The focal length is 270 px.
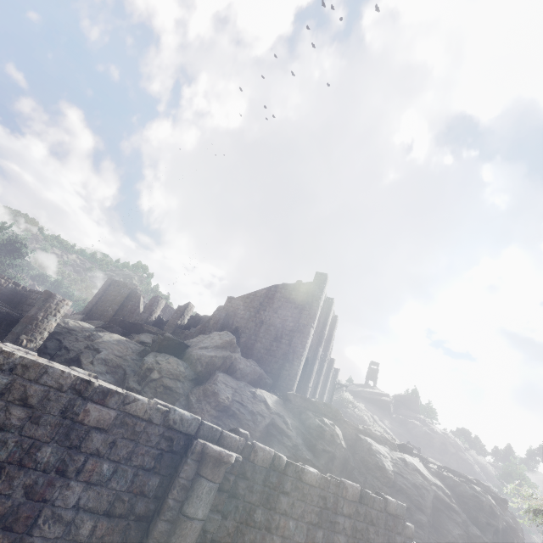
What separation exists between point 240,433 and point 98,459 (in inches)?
122

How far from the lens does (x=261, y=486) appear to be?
6.93m

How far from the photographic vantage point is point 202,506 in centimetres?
558

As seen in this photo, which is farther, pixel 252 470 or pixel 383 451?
pixel 383 451

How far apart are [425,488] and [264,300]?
19086mm

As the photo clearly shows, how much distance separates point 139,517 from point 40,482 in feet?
6.57

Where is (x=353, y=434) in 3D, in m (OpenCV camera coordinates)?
(5.73, 11.44, 19.02)

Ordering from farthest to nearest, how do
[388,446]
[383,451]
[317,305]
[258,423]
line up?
[317,305], [388,446], [383,451], [258,423]

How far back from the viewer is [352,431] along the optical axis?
63.1 ft

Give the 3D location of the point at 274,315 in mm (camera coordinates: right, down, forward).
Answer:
(304, 4479, 27828)

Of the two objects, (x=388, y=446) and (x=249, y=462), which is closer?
(x=249, y=462)

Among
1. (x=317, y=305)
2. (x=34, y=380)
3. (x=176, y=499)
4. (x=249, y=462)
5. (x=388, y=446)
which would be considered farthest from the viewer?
(x=317, y=305)

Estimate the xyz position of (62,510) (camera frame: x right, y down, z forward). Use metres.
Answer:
(-3.78, 4.32, 4.91)

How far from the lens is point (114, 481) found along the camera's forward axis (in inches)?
213

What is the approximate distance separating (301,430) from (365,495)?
9.38 meters

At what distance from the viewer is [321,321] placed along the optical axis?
3016cm

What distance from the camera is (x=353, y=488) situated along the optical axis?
834 centimetres

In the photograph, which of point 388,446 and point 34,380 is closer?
point 34,380

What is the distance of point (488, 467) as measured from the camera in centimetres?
6103

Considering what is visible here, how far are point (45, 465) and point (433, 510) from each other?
20622 mm

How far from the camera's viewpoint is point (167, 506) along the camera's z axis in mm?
5480

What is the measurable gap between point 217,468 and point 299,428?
42.8ft

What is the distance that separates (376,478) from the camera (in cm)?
1603
